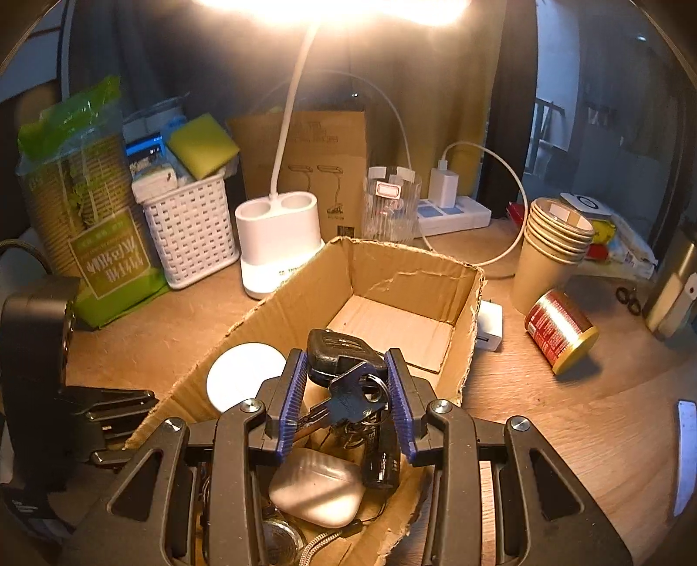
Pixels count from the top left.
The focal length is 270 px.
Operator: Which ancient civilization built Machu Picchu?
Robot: The Inca.
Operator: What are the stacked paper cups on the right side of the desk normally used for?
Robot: Holding drinks.
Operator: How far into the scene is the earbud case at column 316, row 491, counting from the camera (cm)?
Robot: About 11.5 centimeters from the camera.
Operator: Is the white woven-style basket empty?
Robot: No, it has things in it.
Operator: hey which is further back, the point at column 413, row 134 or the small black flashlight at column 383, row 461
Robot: The point at column 413, row 134 is further.
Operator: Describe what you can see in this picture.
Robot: Your gripper is holding a bunch of keys over an open cardboard box on a wooden desk, with a lit lamp, a white basket, paper cups and a red and gold can around it.
